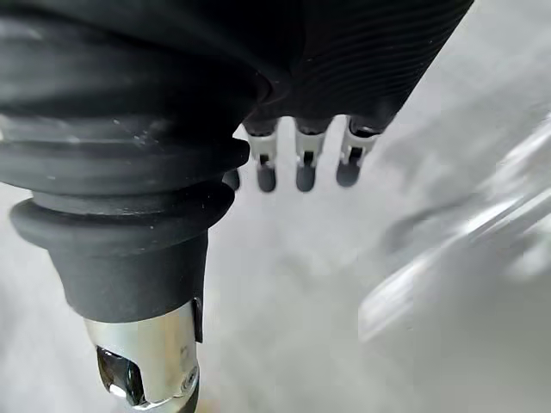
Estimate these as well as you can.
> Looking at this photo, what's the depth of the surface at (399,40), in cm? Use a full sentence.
From the viewpoint of this photo, the surface at (399,40) is 6.8 cm away.
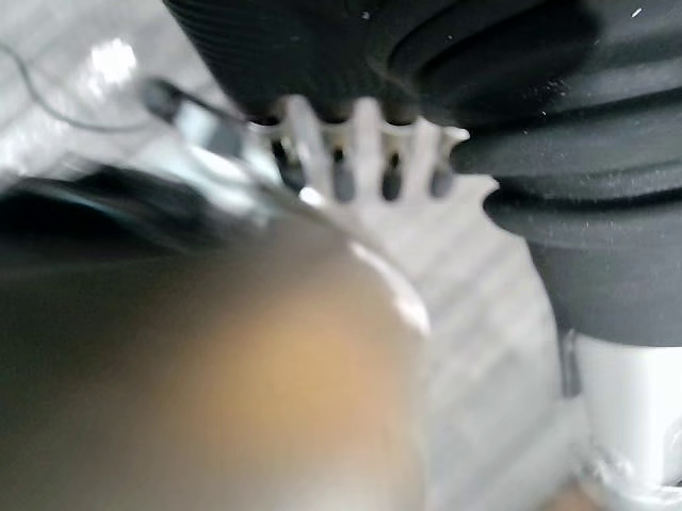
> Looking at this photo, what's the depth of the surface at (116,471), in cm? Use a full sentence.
From the viewpoint of this photo, the surface at (116,471) is 10.3 cm away.
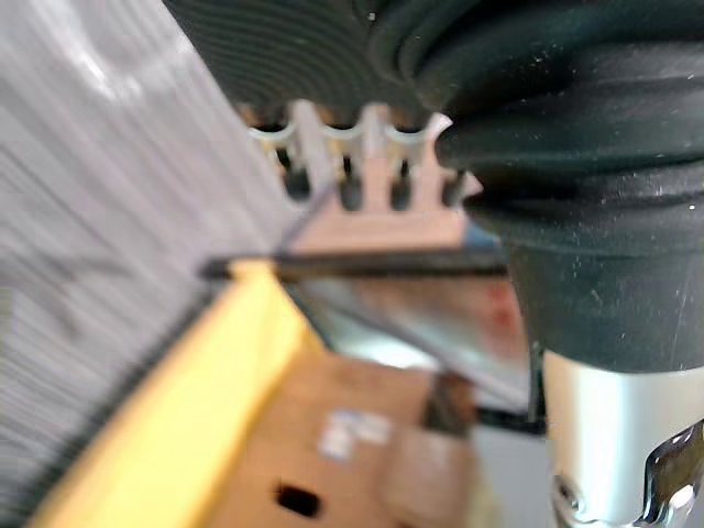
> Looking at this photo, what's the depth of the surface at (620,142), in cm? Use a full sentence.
From the viewpoint of this photo, the surface at (620,142) is 4.5 cm away.
